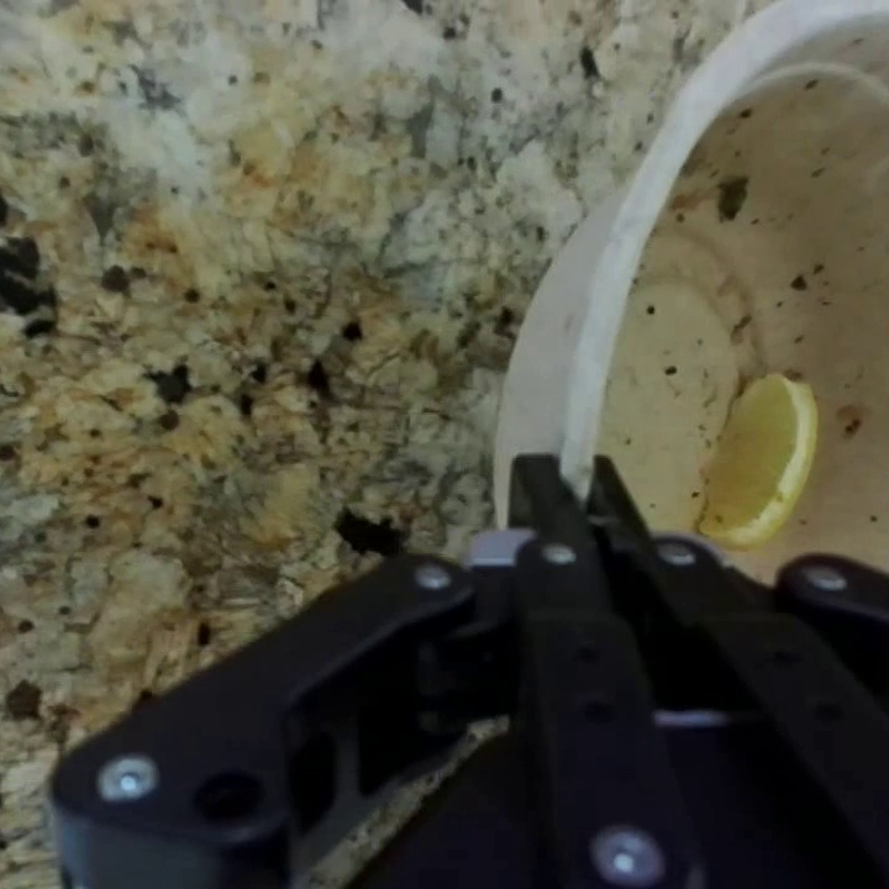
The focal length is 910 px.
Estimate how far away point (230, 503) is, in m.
0.273
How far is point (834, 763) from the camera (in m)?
0.080
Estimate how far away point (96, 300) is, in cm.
24.1
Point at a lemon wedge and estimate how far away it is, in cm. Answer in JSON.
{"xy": [763, 462], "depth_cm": 27.8}
